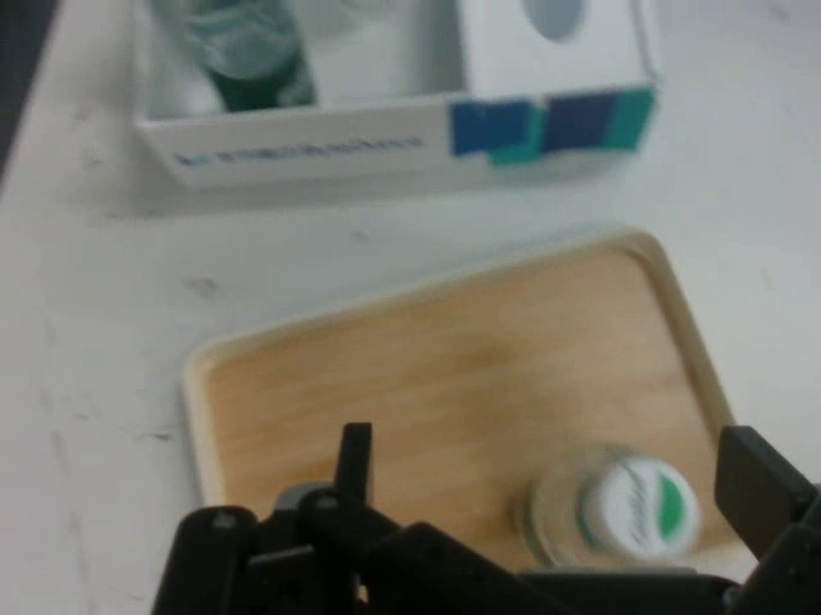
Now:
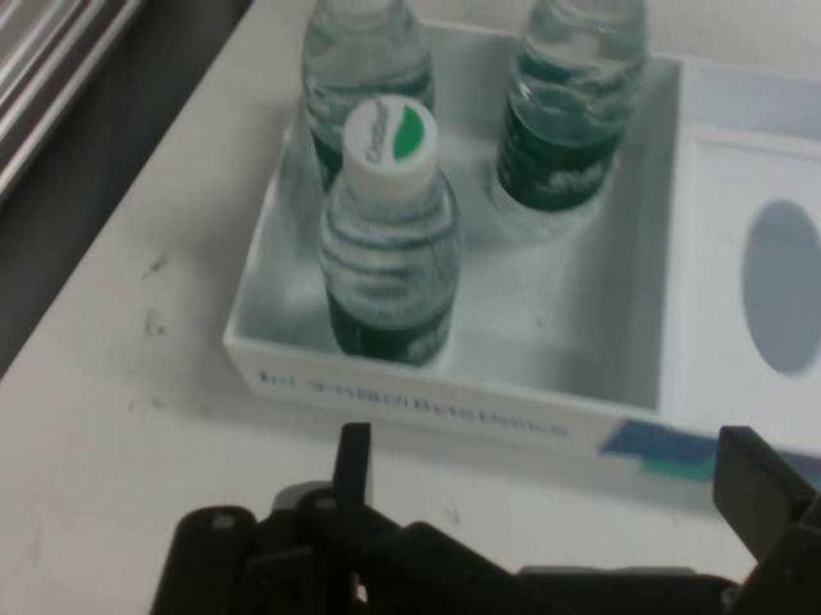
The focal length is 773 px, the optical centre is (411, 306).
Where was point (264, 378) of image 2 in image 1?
[186, 163]
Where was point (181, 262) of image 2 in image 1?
[98, 108]
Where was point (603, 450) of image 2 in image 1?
[456, 153]
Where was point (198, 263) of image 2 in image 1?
[112, 105]
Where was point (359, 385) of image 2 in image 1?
[255, 142]
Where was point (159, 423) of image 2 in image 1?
[117, 229]
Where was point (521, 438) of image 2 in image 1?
[395, 163]
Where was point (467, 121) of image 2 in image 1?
out of view
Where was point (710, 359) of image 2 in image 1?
[503, 46]
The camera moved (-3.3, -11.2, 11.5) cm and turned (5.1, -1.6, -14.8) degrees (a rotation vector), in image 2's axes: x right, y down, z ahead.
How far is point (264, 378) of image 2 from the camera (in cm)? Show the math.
Same point in image 1: (186, 163)
Lens distortion: small
Corrected for the turn = (186, 163) rotated by (-5.1, 1.6, 14.8) degrees = (246, 185)
Parallax in y = 185 - 378 = -193 px
Pixels from centre = 185 - 306 = -121 px
Depth = (focal length × move down - pixels from centre × move ahead) / parallax = (773 × (-11.2) - (-121) × 11.5) / (-193) = (-8657.6 - (-1391.5)) / (-193) = -7266.1 / (-193) = 37.6 cm
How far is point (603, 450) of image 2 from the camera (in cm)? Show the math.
Same point in image 1: (456, 153)
Lens distortion: small
Corrected for the turn = (456, 153) rotated by (-5.1, 1.6, 14.8) degrees = (505, 241)
Parallax in y = 241 - 450 = -209 px
Pixels from centre = 241 - 306 = -65 px
Depth = (focal length × move down - pixels from centre × move ahead) / parallax = (773 × (-11.2) - (-65) × 11.5) / (-209) = (-8657.6 - (-747.5)) / (-209) = -7910.1 / (-209) = 37.8 cm
